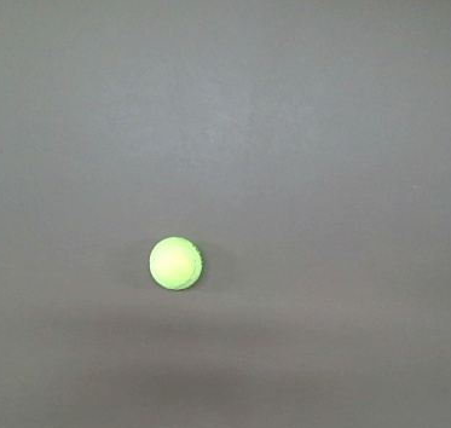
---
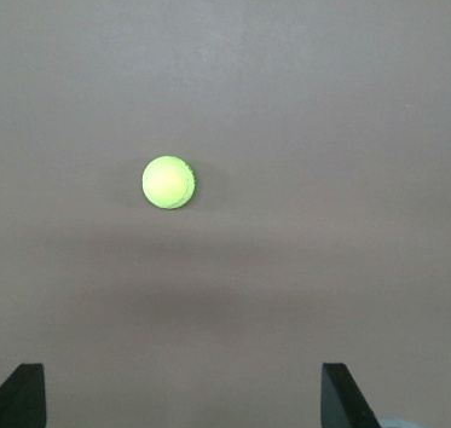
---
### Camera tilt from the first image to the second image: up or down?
down

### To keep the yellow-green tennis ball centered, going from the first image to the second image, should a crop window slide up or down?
up

